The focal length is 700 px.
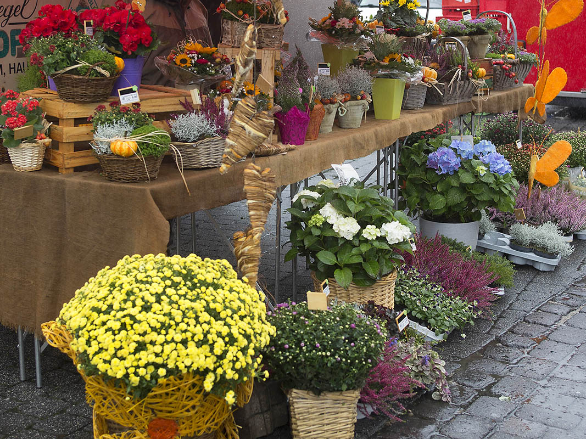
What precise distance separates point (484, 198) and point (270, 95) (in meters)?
2.02

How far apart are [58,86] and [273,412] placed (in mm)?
1898

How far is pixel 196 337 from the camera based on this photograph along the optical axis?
2511 millimetres

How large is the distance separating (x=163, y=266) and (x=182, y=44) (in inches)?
76.9

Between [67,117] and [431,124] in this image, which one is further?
[431,124]

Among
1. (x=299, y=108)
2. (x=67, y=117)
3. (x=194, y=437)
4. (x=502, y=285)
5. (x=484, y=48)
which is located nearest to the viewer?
(x=194, y=437)

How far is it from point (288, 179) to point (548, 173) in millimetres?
2765

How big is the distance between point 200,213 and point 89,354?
4795 mm

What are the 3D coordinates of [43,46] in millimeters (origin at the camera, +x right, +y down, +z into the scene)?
(-1205, -838, 3387)

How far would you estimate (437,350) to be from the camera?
13.7 ft

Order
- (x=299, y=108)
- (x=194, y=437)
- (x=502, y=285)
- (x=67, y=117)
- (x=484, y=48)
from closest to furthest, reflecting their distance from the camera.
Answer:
1. (x=194, y=437)
2. (x=67, y=117)
3. (x=299, y=108)
4. (x=502, y=285)
5. (x=484, y=48)

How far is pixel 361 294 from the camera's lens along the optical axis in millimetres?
3936

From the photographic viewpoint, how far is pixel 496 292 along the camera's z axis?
479cm

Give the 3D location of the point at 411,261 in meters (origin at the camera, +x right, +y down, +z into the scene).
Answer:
(0.80, 0.28, 4.69)

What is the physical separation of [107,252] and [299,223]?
48.6 inches

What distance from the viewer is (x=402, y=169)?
5394 mm

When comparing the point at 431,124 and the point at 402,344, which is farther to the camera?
the point at 431,124

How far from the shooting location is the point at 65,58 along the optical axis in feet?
11.0

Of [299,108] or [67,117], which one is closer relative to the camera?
[67,117]

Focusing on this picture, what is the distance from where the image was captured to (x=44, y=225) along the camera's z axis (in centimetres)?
345

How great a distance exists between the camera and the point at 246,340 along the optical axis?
8.58 ft

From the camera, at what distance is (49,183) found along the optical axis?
342cm

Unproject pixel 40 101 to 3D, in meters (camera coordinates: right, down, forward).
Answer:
(-1.28, -0.60, 3.56)
